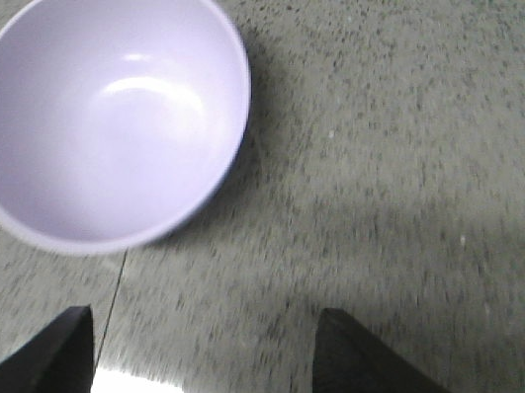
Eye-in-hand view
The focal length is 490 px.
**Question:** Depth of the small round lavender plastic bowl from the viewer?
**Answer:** From the lens, the small round lavender plastic bowl is about 275 mm away.

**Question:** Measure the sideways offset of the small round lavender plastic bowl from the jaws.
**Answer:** Compared with the fingertips, the small round lavender plastic bowl sits off to the side by 55 mm left.

